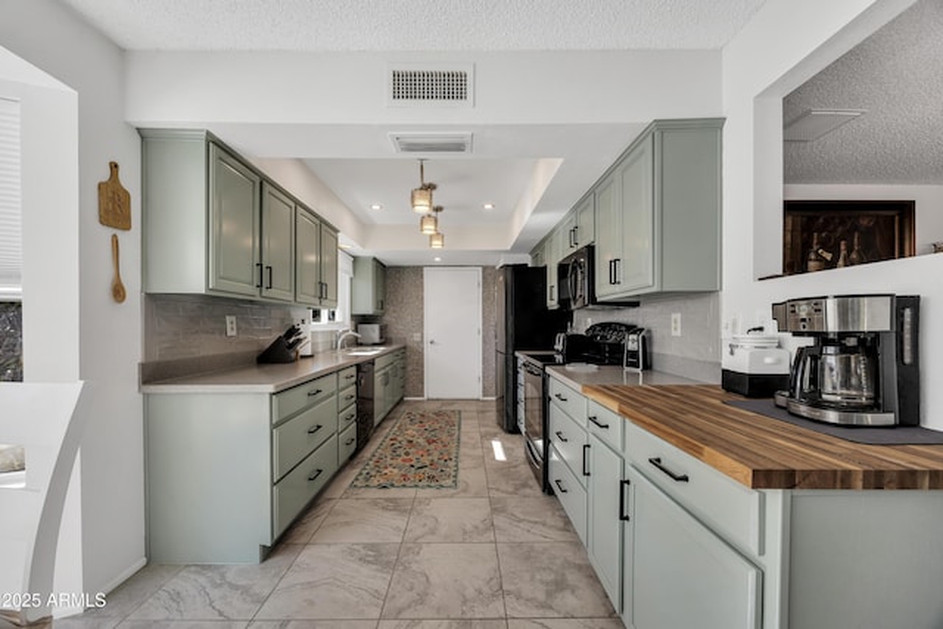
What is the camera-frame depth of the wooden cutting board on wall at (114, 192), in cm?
180.0
